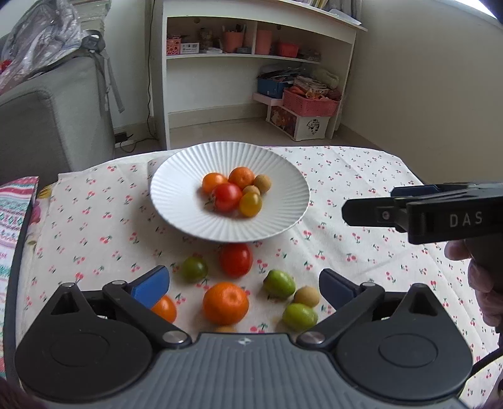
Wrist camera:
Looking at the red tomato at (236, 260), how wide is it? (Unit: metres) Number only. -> 0.036
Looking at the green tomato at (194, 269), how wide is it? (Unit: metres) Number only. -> 0.030
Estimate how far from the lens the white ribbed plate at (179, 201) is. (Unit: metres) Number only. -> 0.291
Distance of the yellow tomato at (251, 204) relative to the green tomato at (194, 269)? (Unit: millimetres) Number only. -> 106
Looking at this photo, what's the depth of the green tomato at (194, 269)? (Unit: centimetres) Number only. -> 23.2
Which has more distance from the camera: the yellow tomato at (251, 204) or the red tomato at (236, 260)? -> yellow tomato
